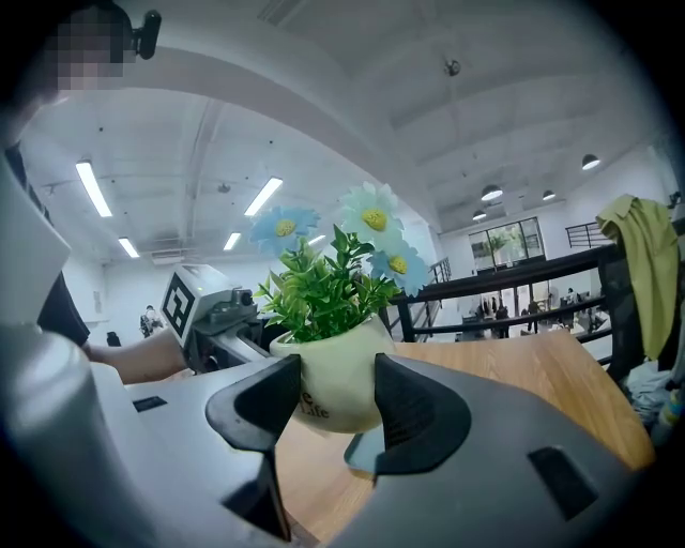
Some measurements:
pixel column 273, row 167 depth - 275 centimetres
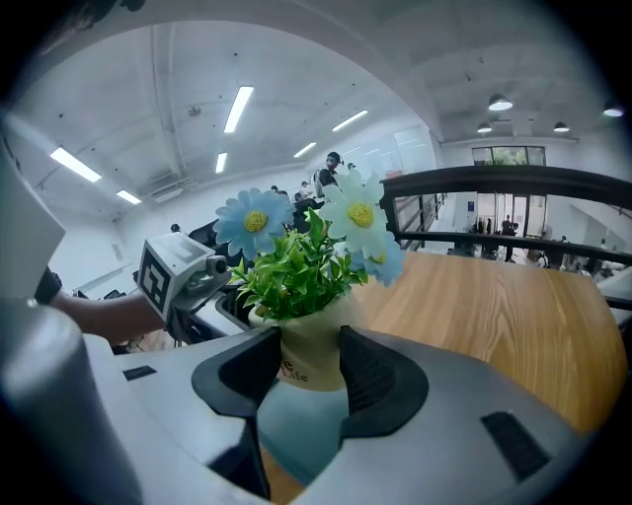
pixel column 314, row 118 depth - 379 centimetres
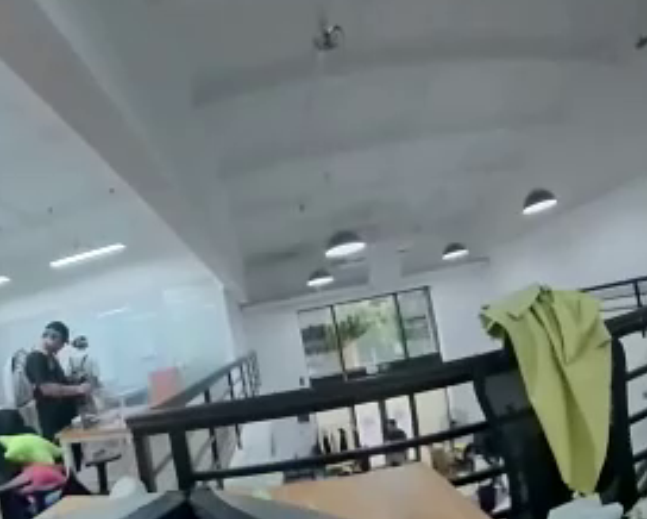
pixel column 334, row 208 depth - 647 centimetres
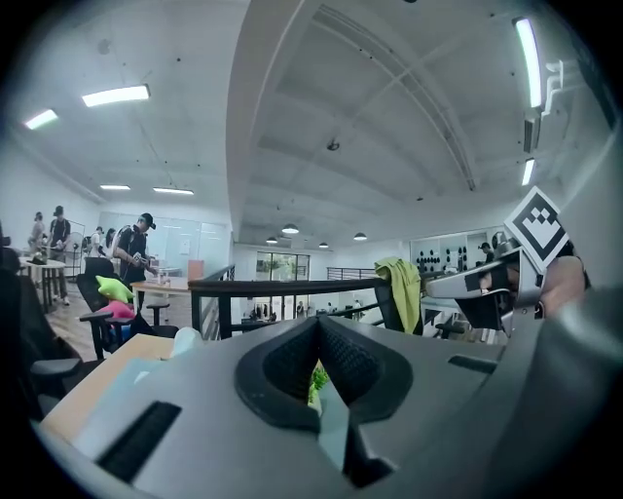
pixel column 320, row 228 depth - 743 centimetres
